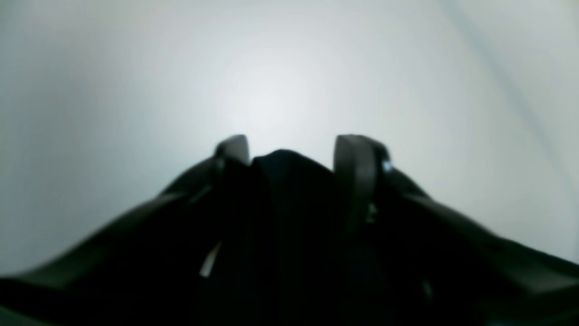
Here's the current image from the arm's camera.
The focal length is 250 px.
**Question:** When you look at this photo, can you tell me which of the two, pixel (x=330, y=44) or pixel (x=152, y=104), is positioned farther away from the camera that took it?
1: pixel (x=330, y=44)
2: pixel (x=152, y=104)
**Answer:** 1

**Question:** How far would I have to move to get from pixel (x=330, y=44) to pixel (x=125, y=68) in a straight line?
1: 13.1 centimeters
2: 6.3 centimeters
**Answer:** 1

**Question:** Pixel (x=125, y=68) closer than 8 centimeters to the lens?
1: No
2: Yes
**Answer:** 1

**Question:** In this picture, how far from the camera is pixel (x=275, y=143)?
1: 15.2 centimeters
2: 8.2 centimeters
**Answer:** 1

